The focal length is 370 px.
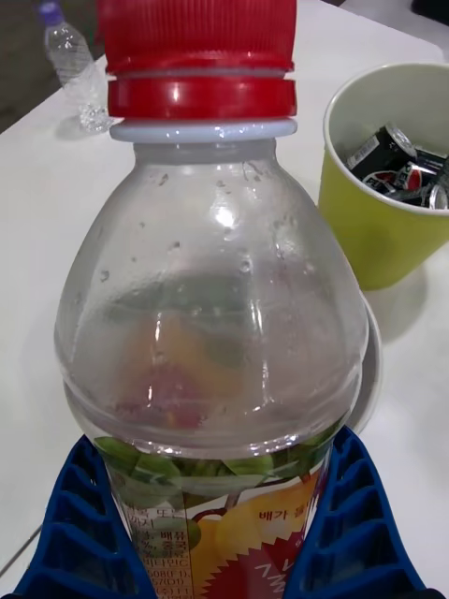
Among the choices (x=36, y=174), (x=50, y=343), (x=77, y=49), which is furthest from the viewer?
(x=36, y=174)

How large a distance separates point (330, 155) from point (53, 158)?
20.64 inches

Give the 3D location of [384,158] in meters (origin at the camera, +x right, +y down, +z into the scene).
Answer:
(0.184, -0.162, 0.415)

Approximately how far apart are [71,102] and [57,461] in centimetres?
59.3

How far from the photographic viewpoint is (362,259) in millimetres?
455

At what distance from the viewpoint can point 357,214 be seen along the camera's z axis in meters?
0.381

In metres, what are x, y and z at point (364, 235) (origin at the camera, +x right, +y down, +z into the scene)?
(0.156, -0.073, 0.404)

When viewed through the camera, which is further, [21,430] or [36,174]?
[36,174]

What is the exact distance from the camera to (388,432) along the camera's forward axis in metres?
0.472

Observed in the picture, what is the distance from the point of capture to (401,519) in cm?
43.5

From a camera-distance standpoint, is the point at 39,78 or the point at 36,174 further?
the point at 39,78

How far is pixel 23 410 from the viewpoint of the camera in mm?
475

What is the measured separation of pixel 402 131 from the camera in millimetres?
455

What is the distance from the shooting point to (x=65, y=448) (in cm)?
45.5

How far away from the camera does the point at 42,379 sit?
492mm

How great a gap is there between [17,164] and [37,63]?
219.5 centimetres

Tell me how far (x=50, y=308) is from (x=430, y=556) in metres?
0.580
